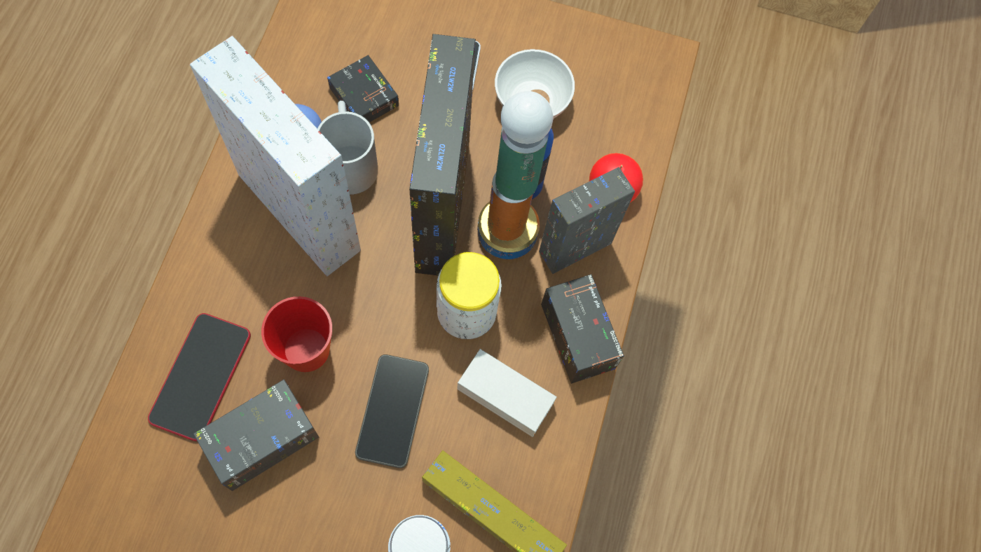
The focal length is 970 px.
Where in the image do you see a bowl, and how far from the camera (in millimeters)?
(536, 76), 1445 millimeters

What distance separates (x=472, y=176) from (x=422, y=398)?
1.089 feet

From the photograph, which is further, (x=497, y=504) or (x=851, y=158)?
(x=851, y=158)

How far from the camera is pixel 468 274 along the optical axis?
47.44 inches

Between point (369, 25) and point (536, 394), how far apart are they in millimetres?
624

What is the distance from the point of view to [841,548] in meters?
2.078

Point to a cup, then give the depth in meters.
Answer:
[298, 333], 1.299 meters

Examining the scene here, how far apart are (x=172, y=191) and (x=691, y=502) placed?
4.523ft

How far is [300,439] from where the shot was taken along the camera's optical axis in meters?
1.208

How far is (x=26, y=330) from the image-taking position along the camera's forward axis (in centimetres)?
215.2

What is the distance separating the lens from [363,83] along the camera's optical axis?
140.4 centimetres

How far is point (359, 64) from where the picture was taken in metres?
1.414

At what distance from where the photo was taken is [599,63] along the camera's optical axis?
1470mm

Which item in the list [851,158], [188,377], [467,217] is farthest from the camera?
[851,158]

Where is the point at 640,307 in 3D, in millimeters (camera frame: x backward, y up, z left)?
(-2242, -74, -347)

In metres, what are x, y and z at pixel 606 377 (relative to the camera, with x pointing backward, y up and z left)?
(-1.303, -0.136, -0.155)

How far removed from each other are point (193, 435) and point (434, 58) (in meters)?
0.564

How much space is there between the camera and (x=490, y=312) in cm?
123.2

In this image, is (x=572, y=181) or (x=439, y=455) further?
(x=572, y=181)
